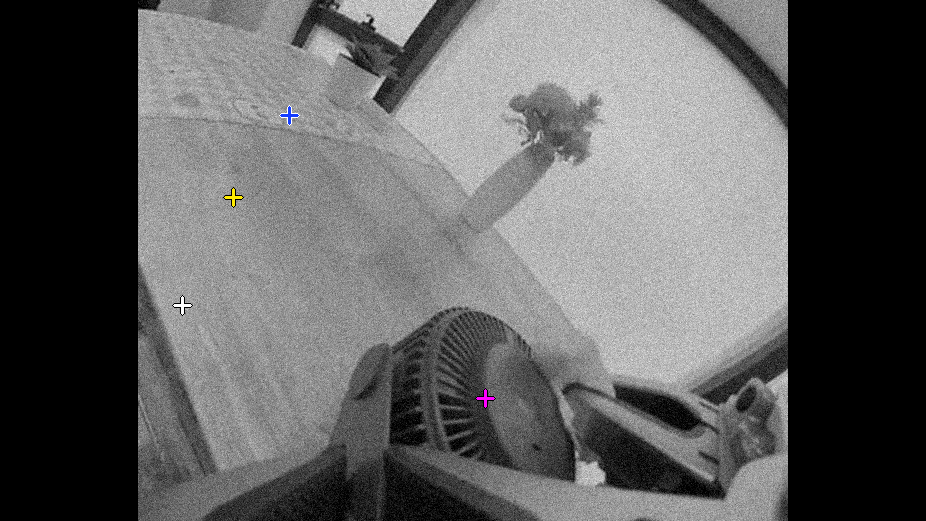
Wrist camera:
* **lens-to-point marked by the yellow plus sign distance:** 19.3 centimeters.
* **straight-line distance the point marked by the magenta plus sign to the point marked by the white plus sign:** 18.4 centimeters.
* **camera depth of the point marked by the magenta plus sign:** 13.3 centimeters.
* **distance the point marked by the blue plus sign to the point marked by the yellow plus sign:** 26.3 centimeters.
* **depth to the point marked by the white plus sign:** 11.1 centimeters.
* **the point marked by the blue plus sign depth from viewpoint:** 37.6 centimeters.
